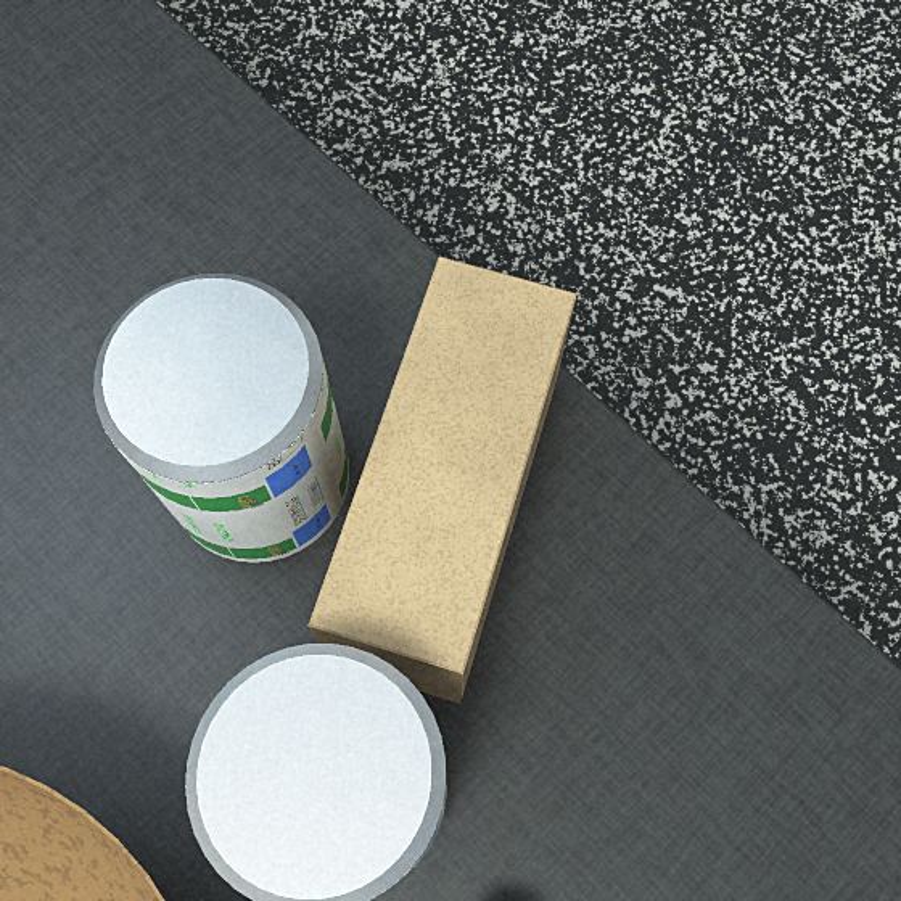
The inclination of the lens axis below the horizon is 70°.
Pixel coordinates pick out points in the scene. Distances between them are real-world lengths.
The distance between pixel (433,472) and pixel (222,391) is 7.5 cm.
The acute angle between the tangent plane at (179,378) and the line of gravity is 90°.
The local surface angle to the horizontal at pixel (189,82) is 0°.
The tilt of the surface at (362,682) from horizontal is 0°.
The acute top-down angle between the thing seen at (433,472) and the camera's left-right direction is 73°.
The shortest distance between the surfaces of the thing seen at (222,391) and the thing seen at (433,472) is 1.6 cm.
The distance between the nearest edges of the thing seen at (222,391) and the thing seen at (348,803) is 5.6 cm.
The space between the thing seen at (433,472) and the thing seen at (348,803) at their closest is 0.6 cm.
